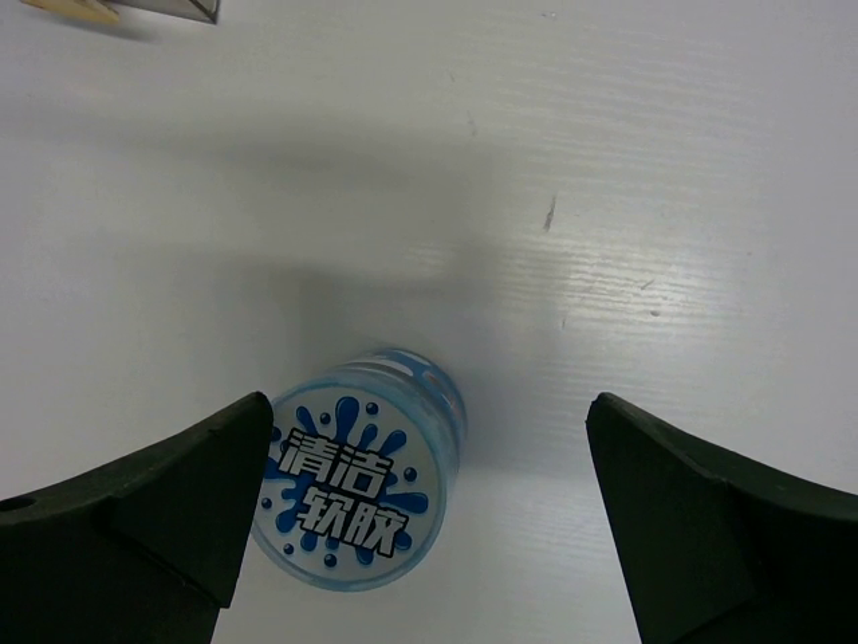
Side of the blue-and-white cylinder located at (351, 499) with respect to the end effector: left or right? Answer: Left.
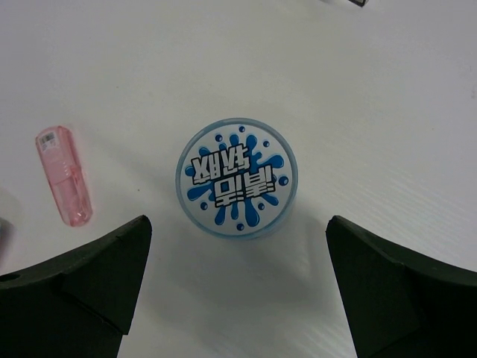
Side of the light pink capsule with respect to the end effector: left or right? Answer: Left.
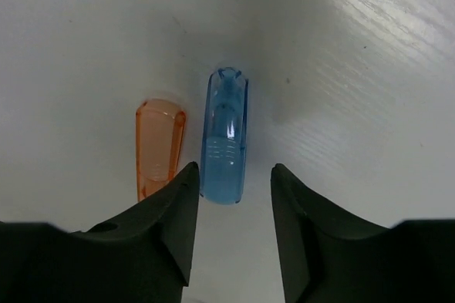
Side of the orange capsule located at (159, 146) with respect to the end effector: left or right? Answer: Left.
